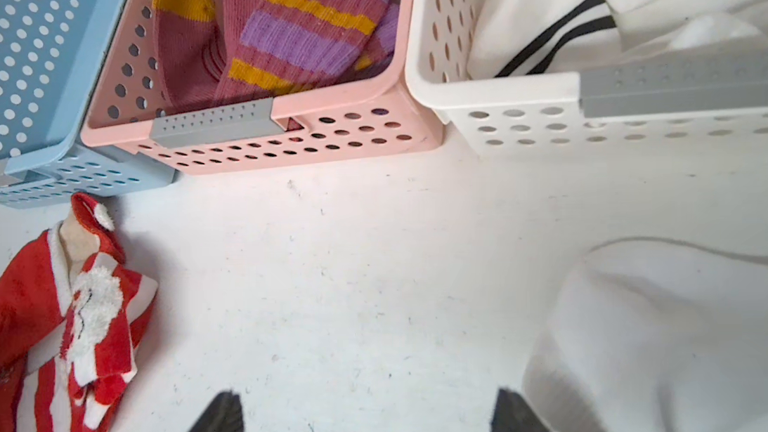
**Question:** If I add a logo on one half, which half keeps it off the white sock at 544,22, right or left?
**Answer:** left

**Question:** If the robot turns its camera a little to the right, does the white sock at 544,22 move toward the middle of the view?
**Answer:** yes

